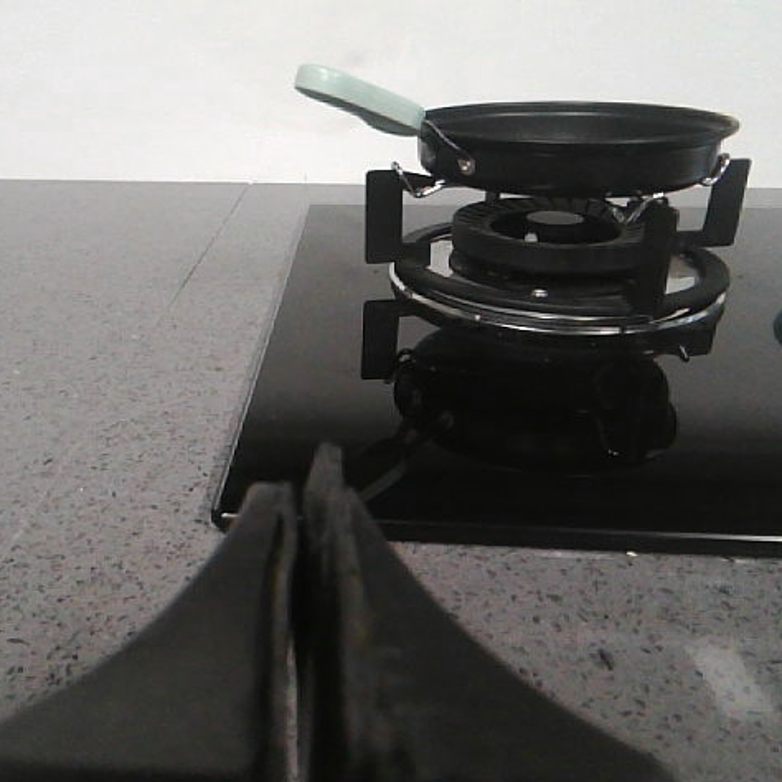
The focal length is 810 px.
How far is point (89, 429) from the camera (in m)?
0.314
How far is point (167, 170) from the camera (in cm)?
72.1
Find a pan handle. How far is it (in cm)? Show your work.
Pixel: (393, 114)
Opposite edges: (297, 74), (419, 125)
Apparent size = √((419 − 297)² + (125 − 74)²) = 132 px
Physical size ≈ 6.1 cm
Distance = focal length × physical size / apparent size = 810 × 6.1 / 132 = 37.4 cm
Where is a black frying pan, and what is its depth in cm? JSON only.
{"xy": [492, 152], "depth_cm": 37.1}
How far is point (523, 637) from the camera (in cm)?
21.2
